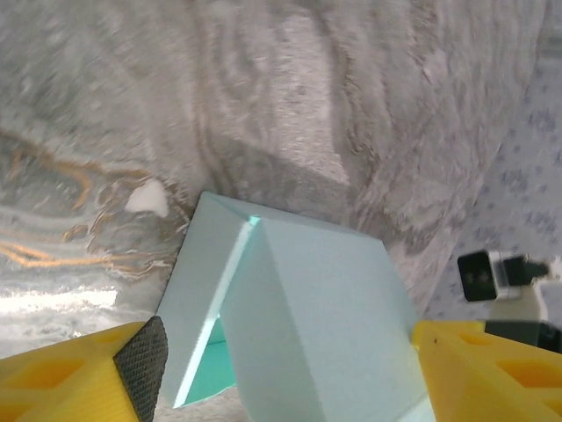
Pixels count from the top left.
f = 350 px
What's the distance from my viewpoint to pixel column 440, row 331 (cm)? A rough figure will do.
about 8 cm
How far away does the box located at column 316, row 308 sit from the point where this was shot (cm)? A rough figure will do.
about 16 cm
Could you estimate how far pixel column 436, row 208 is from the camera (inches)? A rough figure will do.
about 18 in
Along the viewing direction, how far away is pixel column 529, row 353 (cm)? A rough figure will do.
about 7 cm
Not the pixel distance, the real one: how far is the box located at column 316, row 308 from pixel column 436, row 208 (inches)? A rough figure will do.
about 14 in
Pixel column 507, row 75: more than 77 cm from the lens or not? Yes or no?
no
